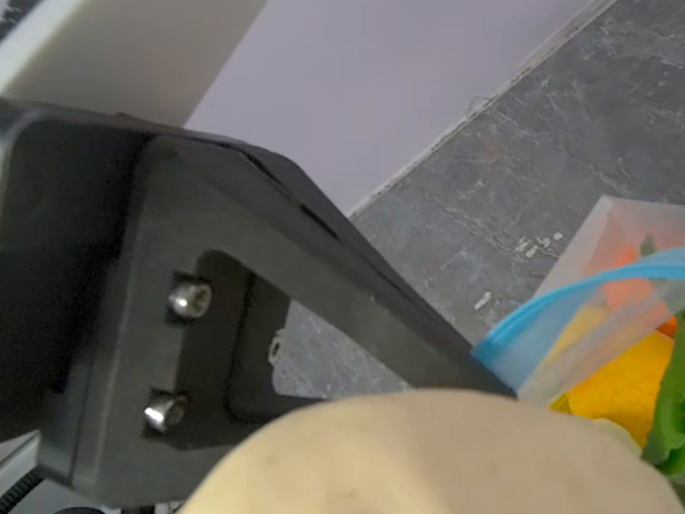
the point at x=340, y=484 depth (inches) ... 3
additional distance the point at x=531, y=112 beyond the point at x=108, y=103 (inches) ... 15
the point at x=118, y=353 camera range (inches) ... 5
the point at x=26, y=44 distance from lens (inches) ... 5
